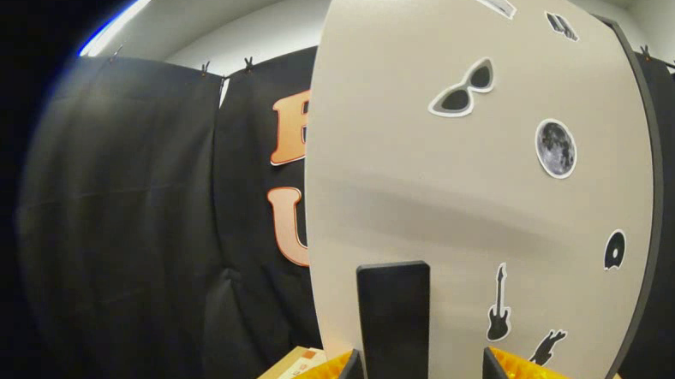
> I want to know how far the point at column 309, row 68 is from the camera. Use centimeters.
95.5
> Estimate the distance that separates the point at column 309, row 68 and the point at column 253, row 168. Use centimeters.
45.4
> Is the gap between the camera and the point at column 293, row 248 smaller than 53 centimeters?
no
